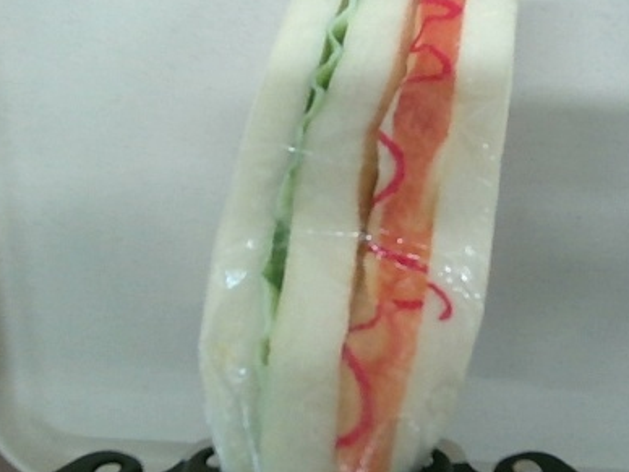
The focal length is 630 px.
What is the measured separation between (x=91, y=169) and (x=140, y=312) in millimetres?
59

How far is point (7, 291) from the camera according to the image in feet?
0.863

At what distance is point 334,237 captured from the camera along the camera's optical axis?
0.349 feet

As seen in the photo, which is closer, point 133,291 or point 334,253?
point 334,253

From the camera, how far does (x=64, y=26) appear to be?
0.223 meters

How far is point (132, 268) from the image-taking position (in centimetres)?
25.2

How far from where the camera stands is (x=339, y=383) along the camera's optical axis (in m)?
0.102

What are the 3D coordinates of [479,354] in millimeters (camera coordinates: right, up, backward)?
(64, -46, -242)

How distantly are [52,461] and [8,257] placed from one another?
0.092m

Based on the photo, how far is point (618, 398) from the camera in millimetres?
241

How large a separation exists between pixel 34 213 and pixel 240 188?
6.49 inches

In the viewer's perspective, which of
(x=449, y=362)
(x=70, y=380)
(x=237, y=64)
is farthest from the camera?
(x=70, y=380)

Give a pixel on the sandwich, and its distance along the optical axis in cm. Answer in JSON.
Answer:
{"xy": [357, 248], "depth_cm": 10.6}

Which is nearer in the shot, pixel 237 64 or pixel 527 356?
pixel 237 64

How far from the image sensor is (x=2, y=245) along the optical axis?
0.840ft

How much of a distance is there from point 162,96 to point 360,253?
0.476 ft

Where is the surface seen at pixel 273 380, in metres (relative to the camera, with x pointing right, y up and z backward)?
(-0.006, -0.023, -0.103)

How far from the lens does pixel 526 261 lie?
226 millimetres
